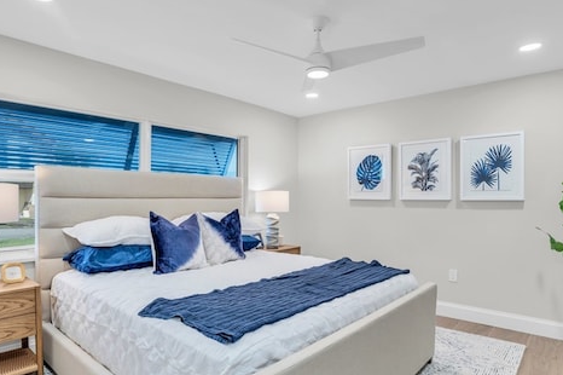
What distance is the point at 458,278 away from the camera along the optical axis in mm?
3989

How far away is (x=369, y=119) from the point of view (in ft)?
15.4

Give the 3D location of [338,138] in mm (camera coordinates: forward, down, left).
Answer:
(4956, -631, -741)

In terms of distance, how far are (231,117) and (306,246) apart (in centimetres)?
204

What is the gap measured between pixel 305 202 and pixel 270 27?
118 inches

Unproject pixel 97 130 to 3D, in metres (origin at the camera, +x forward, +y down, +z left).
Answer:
(3.32, -0.51, 1.67)

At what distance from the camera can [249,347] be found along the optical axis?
142cm

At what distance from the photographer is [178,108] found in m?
3.86

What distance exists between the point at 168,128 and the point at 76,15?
5.15 ft

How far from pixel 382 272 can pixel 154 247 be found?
1684mm

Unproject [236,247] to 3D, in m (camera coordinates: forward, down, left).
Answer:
(3.23, 0.53, 0.40)

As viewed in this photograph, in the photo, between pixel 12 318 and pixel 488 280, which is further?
pixel 488 280

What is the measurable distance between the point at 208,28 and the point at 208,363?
2183mm

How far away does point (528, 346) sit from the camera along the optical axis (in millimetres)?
3232

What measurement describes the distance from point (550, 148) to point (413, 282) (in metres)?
2.02

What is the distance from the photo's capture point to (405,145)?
438 centimetres

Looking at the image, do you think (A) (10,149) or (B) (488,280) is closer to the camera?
(A) (10,149)

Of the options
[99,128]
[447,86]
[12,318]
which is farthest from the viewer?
[447,86]

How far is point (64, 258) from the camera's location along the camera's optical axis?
9.02 ft

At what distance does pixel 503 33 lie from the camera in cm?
276

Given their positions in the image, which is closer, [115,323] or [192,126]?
[115,323]

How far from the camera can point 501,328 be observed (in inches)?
145

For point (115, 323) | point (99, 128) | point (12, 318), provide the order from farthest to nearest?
point (99, 128) > point (12, 318) > point (115, 323)
